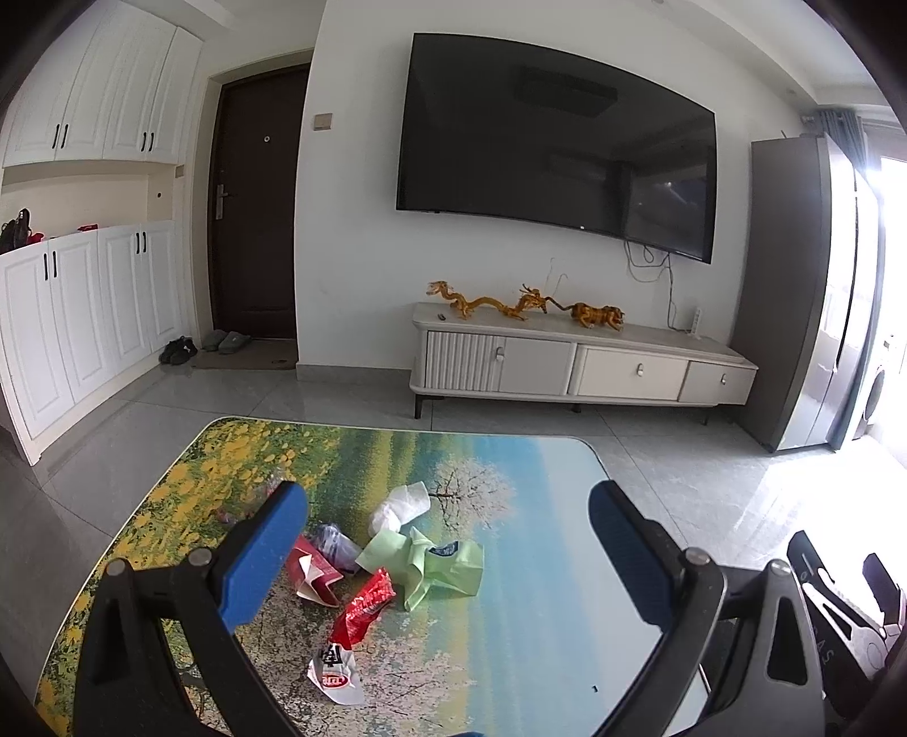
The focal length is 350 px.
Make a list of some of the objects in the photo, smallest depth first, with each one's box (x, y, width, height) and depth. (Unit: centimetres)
red plastic wrapper: [330, 568, 65, 82], 19.0 cm
clear plastic wrapper: [307, 523, 55, 50], 26.1 cm
clear plastic wrapper: [212, 466, 73, 62], 28.3 cm
white crumpled tissue: [368, 481, 63, 56], 32.4 cm
flat screen television: [397, 33, 319, 229], 113.3 cm
white TV cabinet: [410, 302, 347, 116], 131.3 cm
golden dragon figurine: [545, 296, 80, 35], 139.4 cm
golden dragon figurine: [426, 281, 121, 39], 139.5 cm
brown door: [209, 65, 99, 273], 161.2 cm
gray slipper: [218, 331, 33, 23], 193.9 cm
gray slipper: [202, 329, 26, 23], 195.8 cm

